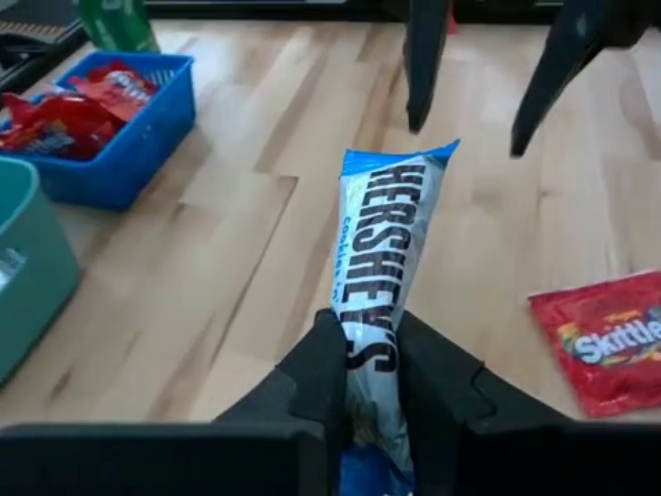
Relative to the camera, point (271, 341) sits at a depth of 26 centimetres.
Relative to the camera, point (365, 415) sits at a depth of 9 centimetres.
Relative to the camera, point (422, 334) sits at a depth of 9 centimetres.
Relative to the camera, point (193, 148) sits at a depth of 39 centimetres.
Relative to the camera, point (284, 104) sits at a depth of 42 centimetres.
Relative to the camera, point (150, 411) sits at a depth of 24 centimetres.
